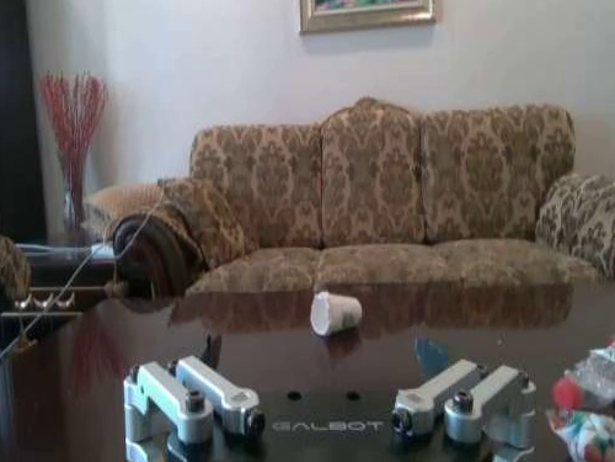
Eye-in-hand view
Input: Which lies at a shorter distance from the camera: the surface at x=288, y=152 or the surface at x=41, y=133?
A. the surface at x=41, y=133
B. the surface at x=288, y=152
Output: B
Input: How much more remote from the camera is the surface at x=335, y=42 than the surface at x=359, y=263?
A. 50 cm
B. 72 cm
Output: B
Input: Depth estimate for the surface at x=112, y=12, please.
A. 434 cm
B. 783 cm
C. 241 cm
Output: C
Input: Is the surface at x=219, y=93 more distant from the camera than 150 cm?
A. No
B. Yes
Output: B
